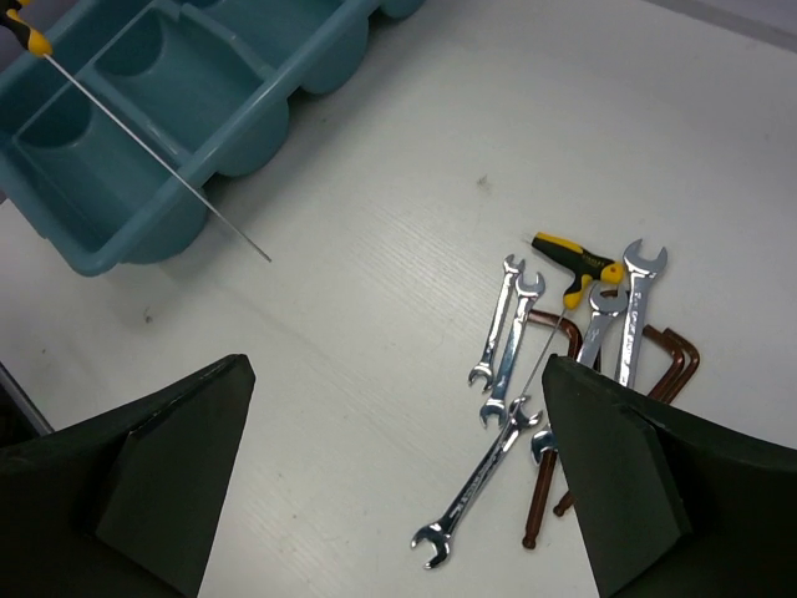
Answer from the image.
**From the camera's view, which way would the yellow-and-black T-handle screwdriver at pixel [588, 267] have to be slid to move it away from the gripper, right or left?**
right

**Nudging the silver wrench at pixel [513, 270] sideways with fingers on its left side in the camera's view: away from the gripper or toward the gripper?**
away from the gripper

